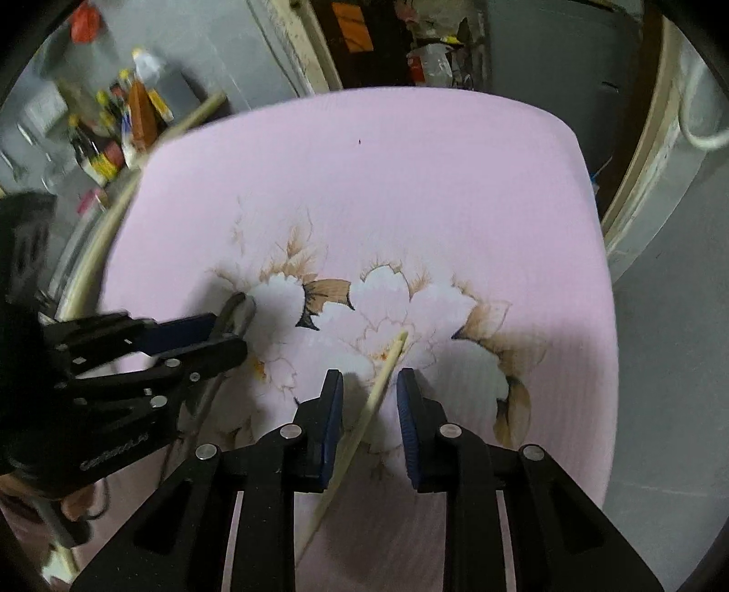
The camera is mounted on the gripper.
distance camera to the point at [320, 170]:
177 millimetres
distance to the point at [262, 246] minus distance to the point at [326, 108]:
-27 millimetres
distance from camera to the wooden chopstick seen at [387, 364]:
117 millimetres
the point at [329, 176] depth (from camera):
171 millimetres
